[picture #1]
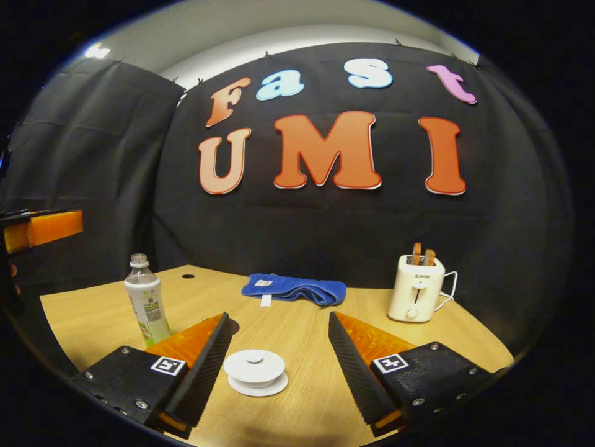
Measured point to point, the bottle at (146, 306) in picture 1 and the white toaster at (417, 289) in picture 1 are 0.505 metres apart.
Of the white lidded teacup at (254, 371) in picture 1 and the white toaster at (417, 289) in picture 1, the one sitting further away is the white toaster.
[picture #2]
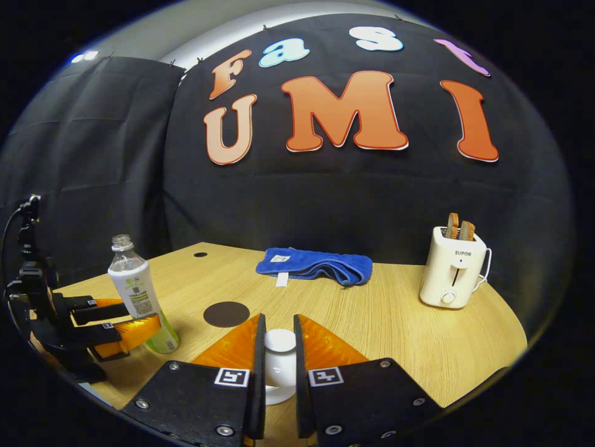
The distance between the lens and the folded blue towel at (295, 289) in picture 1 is 0.560 metres.
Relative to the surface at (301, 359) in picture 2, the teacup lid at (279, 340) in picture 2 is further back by 0.024 metres.
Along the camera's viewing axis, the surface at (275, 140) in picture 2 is 0.596 metres out.
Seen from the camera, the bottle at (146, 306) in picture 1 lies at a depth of 0.199 metres.
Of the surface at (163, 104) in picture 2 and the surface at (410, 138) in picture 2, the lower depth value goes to the surface at (410, 138) in picture 2.
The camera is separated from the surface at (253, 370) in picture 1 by 0.163 metres.
